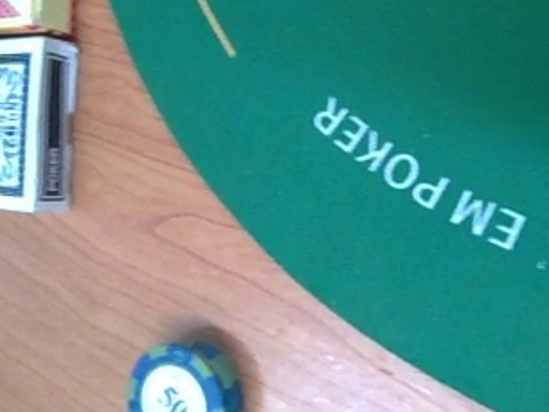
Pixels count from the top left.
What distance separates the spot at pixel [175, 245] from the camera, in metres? 0.252
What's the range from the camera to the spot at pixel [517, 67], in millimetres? 190
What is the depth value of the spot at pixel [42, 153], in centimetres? 26.1
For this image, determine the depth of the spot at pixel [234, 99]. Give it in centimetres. 23.7
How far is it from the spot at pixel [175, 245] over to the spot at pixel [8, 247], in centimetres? 8.7
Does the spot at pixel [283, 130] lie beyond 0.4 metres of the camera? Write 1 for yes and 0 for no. 0
